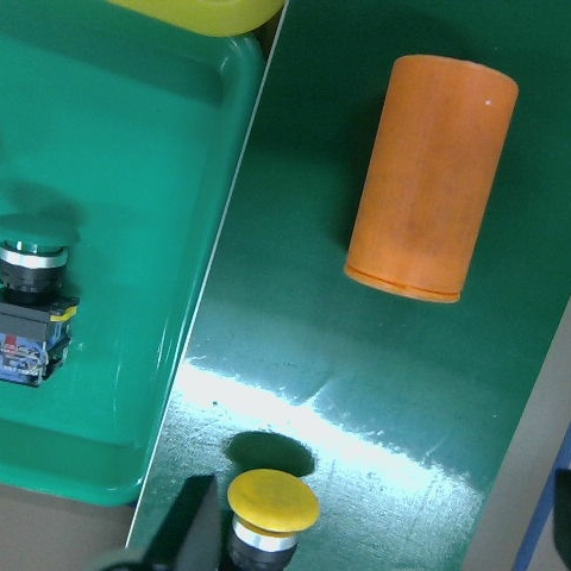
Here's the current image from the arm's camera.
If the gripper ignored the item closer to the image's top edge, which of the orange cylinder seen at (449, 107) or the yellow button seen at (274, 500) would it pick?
the yellow button
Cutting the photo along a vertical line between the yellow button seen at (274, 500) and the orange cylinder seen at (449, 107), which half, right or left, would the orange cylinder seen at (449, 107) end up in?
right
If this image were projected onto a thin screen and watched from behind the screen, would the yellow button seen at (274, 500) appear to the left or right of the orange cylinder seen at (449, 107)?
right
